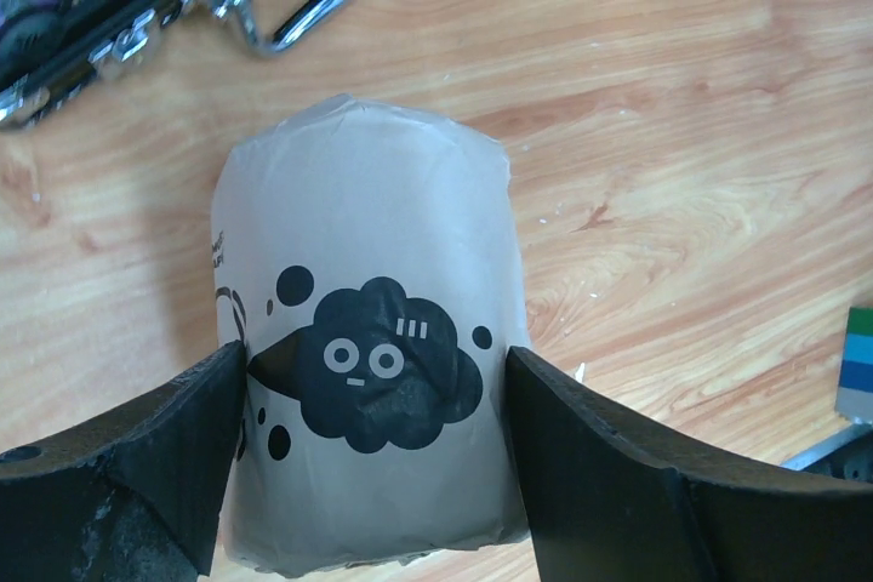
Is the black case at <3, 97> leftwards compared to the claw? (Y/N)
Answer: Y
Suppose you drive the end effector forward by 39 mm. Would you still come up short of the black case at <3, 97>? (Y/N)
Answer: Y
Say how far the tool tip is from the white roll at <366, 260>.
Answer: I estimate 36 mm.
